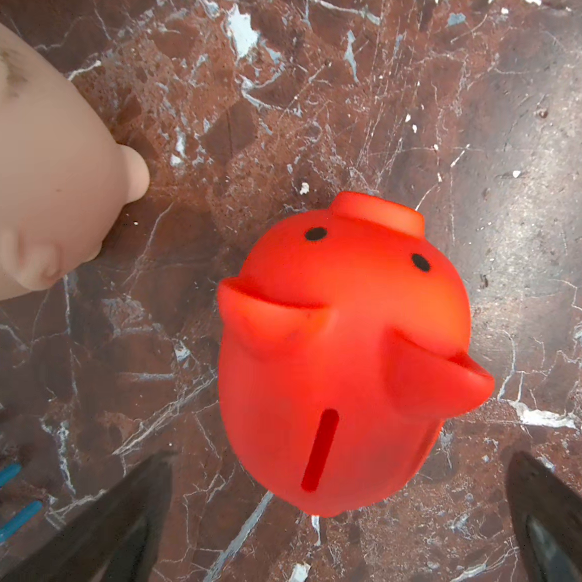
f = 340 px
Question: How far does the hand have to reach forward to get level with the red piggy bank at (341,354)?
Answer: Something like 2.0 cm.

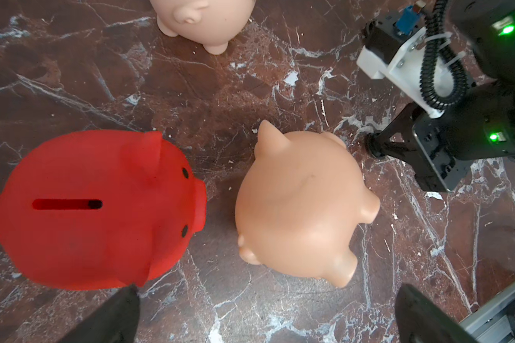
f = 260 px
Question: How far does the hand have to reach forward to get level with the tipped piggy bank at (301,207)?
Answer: Something like 8.3 cm.

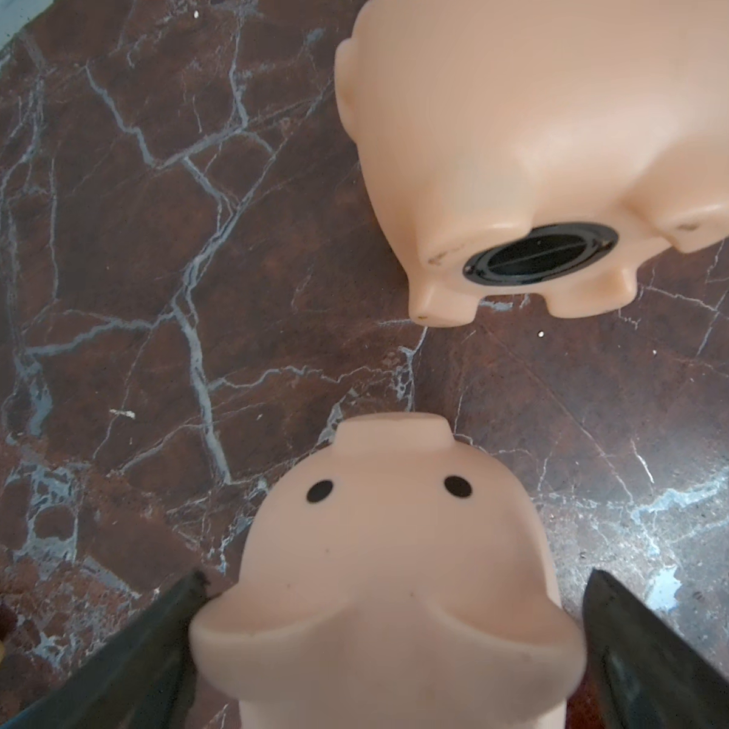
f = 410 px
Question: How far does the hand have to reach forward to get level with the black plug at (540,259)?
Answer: Something like 6.4 cm.

